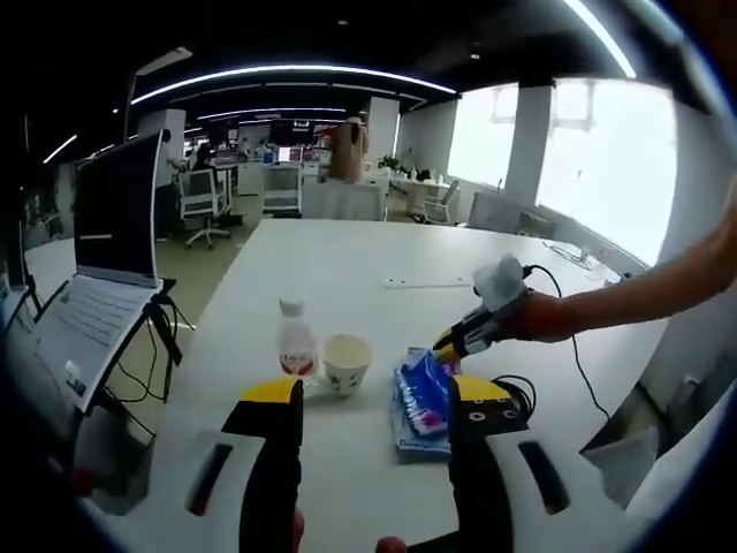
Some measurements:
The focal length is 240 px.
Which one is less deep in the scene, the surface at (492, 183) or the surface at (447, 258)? The surface at (447, 258).
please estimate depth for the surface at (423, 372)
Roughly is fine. 0.4 metres.
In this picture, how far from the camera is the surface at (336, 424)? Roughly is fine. 0.3 metres.
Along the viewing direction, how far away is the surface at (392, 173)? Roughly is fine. 3.6 metres.
